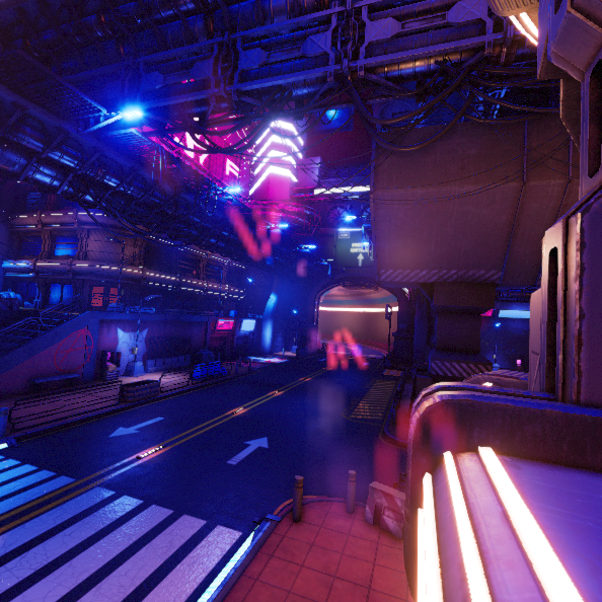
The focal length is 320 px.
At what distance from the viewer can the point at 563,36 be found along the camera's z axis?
1.58 metres

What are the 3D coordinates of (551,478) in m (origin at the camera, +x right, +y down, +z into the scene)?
(0.85, 0.61, 1.09)

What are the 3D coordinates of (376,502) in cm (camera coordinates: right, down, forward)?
(197, 523, 843)

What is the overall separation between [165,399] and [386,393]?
15.6 meters

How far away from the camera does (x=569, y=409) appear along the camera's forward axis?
4.01 feet

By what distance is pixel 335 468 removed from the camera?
11797 millimetres

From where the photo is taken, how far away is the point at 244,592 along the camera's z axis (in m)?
6.13

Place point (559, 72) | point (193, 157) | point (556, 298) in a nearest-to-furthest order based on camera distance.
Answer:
point (556, 298)
point (559, 72)
point (193, 157)

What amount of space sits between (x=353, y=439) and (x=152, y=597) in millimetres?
10126

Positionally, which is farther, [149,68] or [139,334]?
[139,334]

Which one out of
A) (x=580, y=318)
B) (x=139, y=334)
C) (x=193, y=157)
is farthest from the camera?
(x=193, y=157)

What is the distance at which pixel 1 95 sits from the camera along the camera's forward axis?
446 inches

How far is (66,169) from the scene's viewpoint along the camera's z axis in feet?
49.8

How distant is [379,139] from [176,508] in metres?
13.3

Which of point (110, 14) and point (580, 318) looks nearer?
point (580, 318)

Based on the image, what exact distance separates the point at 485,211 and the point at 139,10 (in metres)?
16.9

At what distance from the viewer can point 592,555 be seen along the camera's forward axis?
0.72 meters

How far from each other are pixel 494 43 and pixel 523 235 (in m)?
7.18

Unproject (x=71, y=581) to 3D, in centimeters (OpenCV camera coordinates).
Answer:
(-444, 543, 640)

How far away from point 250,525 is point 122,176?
16357 mm

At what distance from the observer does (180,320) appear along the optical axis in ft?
97.3

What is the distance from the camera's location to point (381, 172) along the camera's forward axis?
14056 mm

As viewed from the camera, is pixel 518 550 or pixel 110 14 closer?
pixel 518 550
